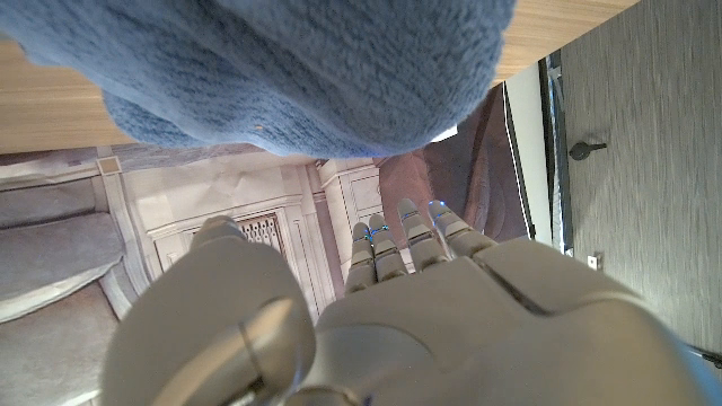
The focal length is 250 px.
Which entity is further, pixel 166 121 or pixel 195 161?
pixel 195 161

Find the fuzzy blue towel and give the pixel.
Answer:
[306,68]

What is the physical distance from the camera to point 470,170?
56.6cm

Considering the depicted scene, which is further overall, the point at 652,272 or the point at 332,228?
the point at 652,272

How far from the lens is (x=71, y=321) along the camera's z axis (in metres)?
0.388

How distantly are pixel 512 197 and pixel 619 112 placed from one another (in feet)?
3.926

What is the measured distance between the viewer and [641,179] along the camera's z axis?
3.988 feet

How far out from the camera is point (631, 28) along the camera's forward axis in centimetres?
113.8

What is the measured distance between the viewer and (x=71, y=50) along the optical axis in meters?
0.091

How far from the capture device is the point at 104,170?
1.286ft

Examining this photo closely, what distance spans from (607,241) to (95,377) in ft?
6.903

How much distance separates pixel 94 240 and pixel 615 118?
6.438 feet

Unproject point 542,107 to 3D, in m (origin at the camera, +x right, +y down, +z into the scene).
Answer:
(1.161, -0.591, 1.571)

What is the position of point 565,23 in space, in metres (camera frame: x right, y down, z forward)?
(0.204, -0.168, 0.244)

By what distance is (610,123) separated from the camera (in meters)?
1.278

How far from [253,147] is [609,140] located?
1731 millimetres

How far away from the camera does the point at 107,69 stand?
9.7cm

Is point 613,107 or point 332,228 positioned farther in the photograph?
point 613,107
